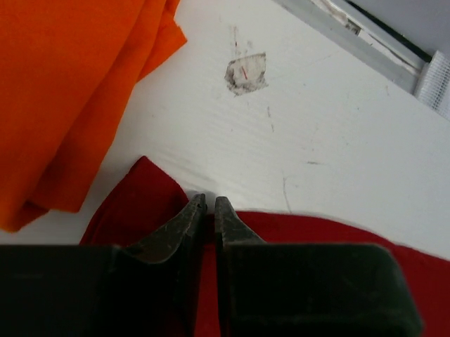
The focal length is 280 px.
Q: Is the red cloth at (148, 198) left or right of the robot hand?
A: Left
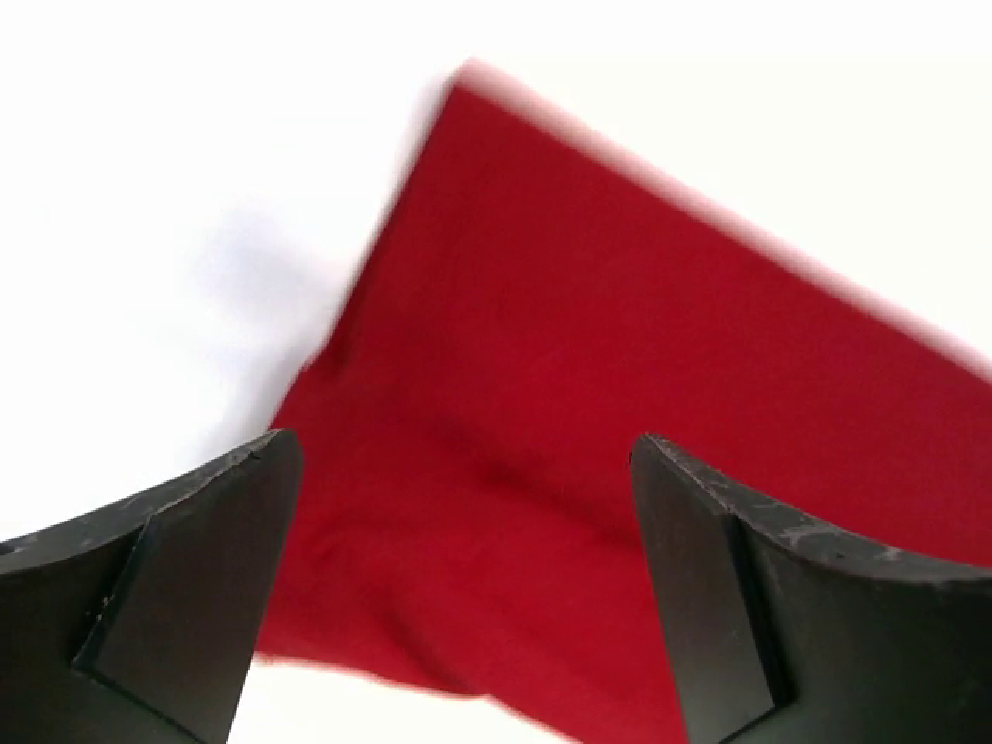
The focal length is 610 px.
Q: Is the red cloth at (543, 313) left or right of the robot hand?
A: Right
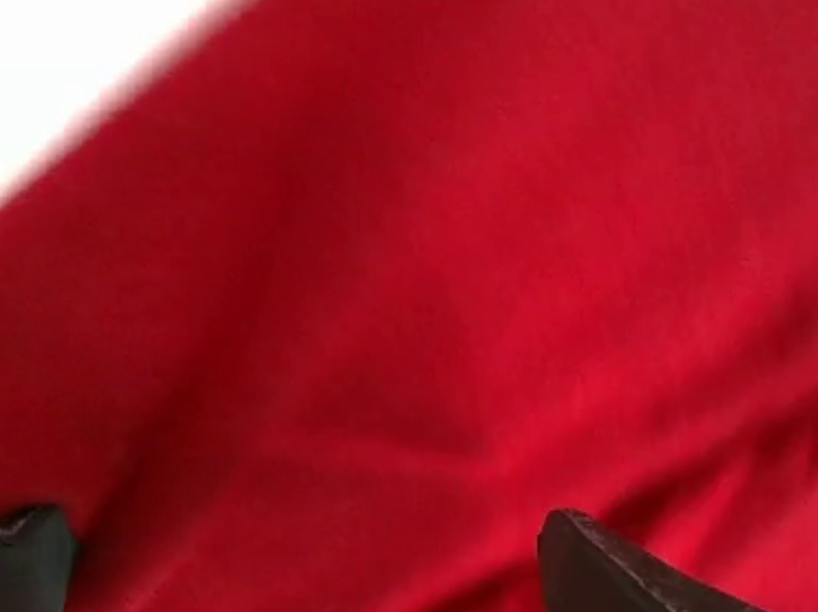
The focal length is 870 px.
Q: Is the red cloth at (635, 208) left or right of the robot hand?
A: Right
